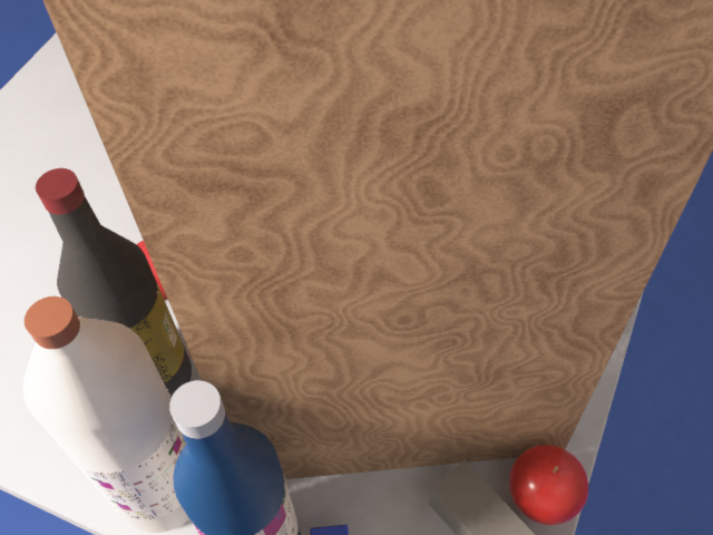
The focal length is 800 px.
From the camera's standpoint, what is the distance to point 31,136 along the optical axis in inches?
40.21

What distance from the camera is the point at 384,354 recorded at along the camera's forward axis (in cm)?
57.0

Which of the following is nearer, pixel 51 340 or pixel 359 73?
pixel 359 73

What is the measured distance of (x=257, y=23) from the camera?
1.071 ft

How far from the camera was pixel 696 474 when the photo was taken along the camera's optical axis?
60.53 inches

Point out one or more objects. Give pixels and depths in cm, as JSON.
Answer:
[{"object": "bottle", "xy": [106, 410], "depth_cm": 53.9}]

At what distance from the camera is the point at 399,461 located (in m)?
0.74

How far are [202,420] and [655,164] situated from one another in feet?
0.95

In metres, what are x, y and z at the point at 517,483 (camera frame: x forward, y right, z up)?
(0.699, 0.141, -0.189)

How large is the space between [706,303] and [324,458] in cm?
130.6

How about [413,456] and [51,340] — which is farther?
[413,456]

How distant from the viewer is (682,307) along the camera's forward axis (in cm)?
174.9

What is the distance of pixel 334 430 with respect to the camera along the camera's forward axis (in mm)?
672

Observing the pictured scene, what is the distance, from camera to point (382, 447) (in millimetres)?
712

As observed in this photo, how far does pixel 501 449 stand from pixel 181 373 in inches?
12.55

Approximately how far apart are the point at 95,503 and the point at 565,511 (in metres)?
0.43

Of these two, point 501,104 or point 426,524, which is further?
point 426,524

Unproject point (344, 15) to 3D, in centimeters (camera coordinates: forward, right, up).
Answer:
(32.6, -0.5, 10.3)
